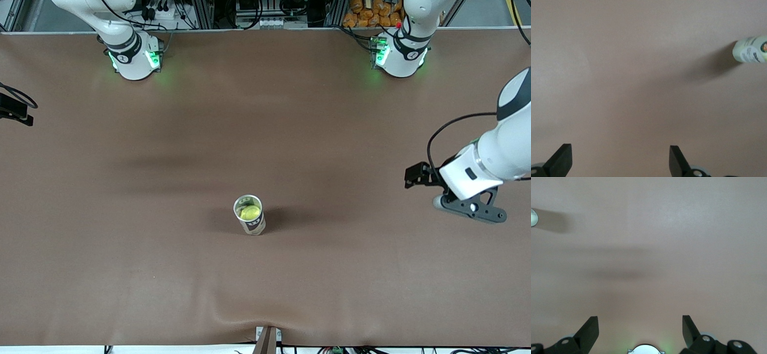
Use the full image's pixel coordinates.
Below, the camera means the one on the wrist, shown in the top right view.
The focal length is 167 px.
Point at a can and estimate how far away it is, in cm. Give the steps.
Position in the image: (752, 50)
Edges: (749, 37), (749, 62)
Size in the image = 62 - 37 = 25 px
Actual size: about 7.0 cm
Distance from the camera = focal length * actual size / size in the image = 167 * 7.0 / 25 = 46.8 cm
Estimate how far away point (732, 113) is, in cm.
54.6
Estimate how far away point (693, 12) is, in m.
0.476
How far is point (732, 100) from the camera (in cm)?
53.9
